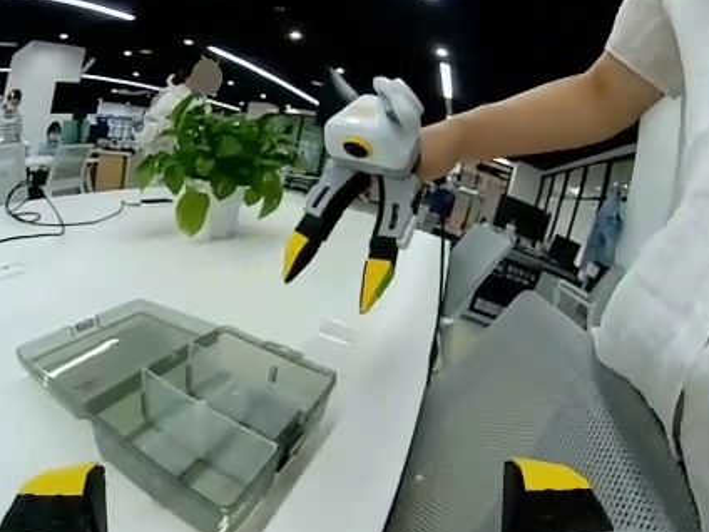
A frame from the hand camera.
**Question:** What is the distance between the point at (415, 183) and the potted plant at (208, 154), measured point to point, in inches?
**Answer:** ~19.9 in

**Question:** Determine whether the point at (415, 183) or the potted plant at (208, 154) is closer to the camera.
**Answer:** the point at (415, 183)

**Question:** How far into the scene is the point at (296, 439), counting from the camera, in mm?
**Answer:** ~213 mm

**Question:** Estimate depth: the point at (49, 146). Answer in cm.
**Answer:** ~264.9 cm

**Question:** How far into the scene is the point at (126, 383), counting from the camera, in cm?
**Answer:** ~19.7 cm

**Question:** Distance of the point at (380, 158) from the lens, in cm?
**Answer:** ~29.6 cm

